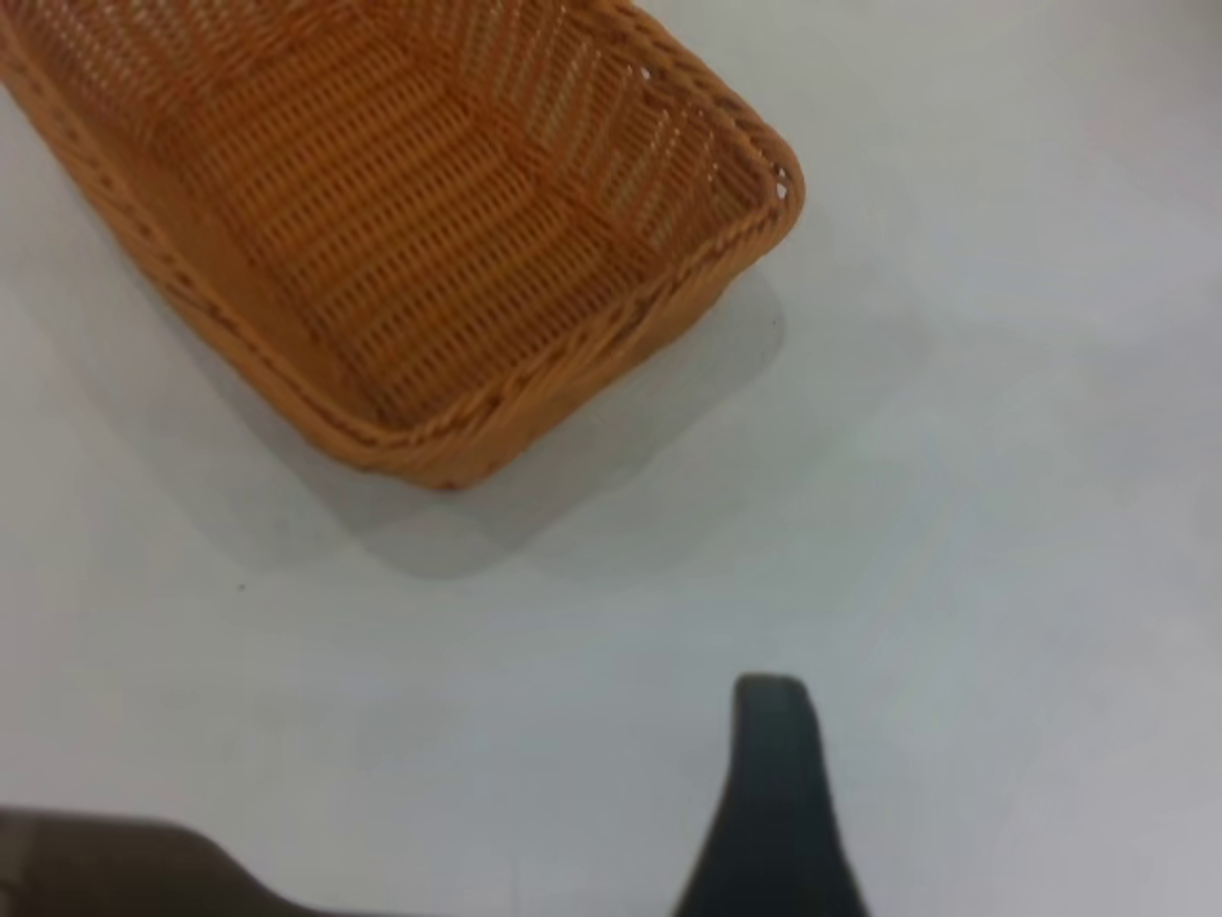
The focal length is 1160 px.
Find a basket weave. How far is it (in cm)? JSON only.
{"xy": [430, 214], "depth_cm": 49.1}
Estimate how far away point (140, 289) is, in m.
0.489
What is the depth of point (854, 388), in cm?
48.0
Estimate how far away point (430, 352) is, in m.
0.461
